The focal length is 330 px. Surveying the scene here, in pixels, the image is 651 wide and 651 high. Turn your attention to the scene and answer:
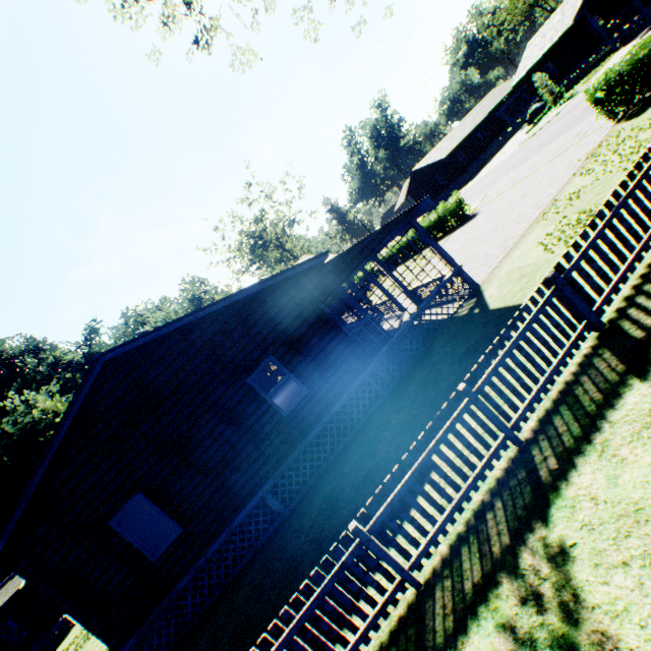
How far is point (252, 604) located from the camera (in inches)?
289

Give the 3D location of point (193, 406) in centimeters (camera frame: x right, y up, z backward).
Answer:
(-371, -228, -917)

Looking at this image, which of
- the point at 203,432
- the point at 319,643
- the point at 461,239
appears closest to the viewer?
the point at 319,643

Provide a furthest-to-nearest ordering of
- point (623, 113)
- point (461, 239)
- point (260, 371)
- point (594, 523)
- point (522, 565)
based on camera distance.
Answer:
1. point (260, 371)
2. point (461, 239)
3. point (623, 113)
4. point (522, 565)
5. point (594, 523)

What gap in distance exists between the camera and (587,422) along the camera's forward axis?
14.4ft

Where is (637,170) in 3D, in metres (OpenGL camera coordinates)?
(5.75, 2.86, -6.00)

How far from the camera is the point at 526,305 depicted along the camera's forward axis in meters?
5.28

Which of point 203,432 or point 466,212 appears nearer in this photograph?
point 203,432

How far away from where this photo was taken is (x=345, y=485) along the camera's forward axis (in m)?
8.12

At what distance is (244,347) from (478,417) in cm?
665

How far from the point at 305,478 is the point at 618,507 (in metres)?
7.74

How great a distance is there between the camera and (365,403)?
11305mm

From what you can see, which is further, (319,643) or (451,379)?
(451,379)

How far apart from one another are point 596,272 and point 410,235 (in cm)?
2436

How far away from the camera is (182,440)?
904cm

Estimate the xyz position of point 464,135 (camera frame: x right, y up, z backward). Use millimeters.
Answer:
(19022, 25990, -44594)

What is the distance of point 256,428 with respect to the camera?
945 centimetres

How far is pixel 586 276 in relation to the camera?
219 inches

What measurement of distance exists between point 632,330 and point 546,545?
3503mm

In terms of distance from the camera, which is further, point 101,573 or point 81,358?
point 81,358

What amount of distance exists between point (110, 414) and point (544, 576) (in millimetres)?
9689

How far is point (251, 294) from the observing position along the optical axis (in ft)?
32.0

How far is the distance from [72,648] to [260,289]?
2352 centimetres
